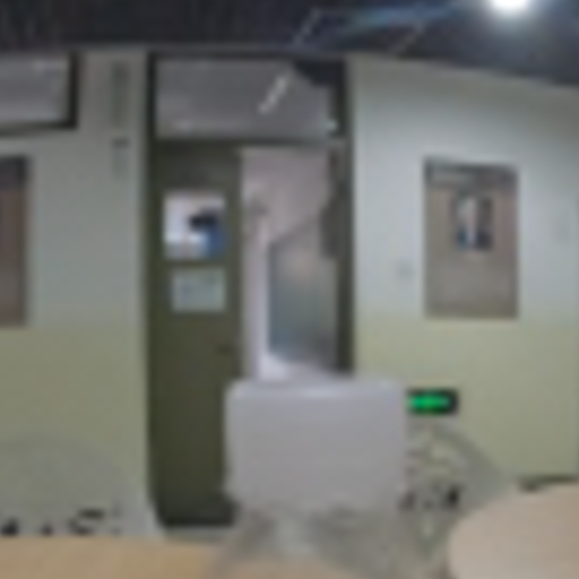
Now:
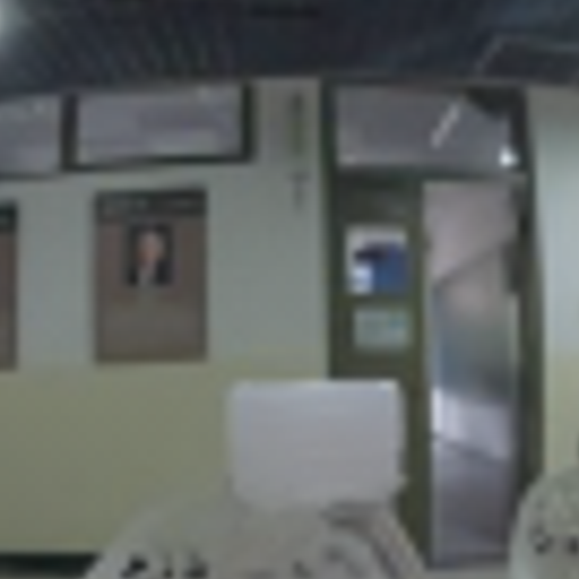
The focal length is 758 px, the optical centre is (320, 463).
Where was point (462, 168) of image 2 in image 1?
[285, 135]
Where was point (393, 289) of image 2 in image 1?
[216, 254]
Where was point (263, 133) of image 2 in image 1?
[86, 103]
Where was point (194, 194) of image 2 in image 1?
[18, 163]
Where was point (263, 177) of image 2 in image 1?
[85, 145]
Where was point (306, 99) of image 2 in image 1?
[130, 69]
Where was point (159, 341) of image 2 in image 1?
out of view
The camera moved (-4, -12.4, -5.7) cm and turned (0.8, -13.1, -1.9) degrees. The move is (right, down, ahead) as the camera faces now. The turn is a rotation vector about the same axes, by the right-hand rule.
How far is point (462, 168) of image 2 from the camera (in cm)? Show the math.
In image 1: (285, 135)
Lens distortion: too large to triangulate
Depth by eye ≈ 399.9 cm
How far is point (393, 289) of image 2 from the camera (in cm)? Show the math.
In image 1: (216, 254)
Lens distortion: too large to triangulate
Depth by eye ≈ 407.4 cm
